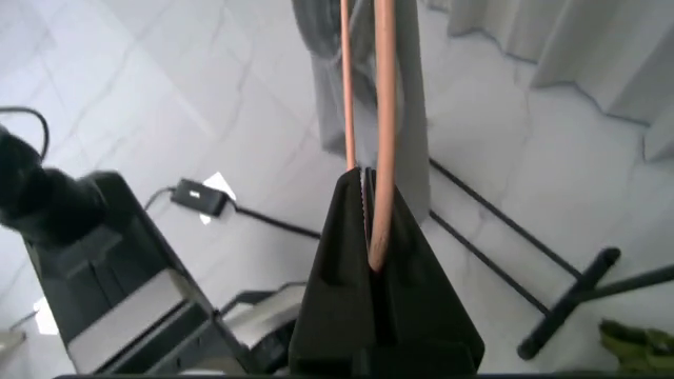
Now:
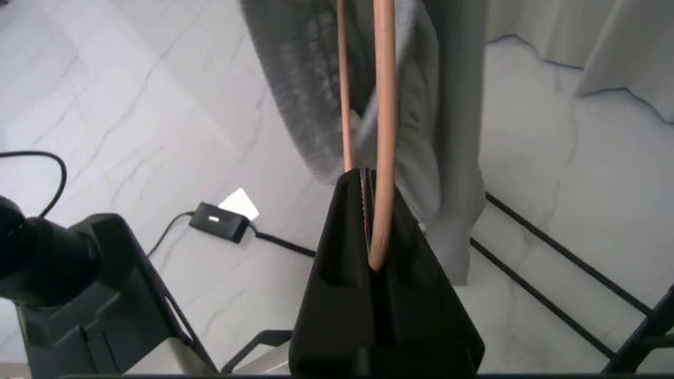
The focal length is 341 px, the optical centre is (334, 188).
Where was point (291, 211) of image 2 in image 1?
[269, 188]
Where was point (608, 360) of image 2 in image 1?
[543, 316]
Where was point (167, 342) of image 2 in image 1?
[166, 272]
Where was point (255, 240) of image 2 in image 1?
[235, 214]
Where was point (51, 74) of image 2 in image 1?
[21, 48]
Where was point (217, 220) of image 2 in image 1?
[198, 195]
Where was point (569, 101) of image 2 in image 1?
[524, 92]
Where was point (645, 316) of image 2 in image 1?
[574, 279]
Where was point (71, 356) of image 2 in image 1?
[82, 285]
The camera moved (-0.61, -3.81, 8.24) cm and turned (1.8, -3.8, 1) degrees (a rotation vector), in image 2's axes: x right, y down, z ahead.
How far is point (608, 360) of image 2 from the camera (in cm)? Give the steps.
Same point in image 1: (543, 316)
Lens distortion: too large to triangulate
Depth: about 79.3 cm
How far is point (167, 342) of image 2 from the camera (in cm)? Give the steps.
Same point in image 1: (166, 272)
Lens distortion: small
Corrected for the turn = (166, 272) rotated by (-1.8, 3.8, -1) degrees = (194, 283)
Parallax in y = 283 - 342 = -59 px
Pixels from centre = 283 - 188 = 95 px
Depth = (focal length * move down - pixels from centre * move ahead) / parallax = (341 * (-3.81) - 95 * 8.24) / (-59) = (-1299.21 - 782.8) / (-59) = -2082.01 / (-59) = 35.3 cm
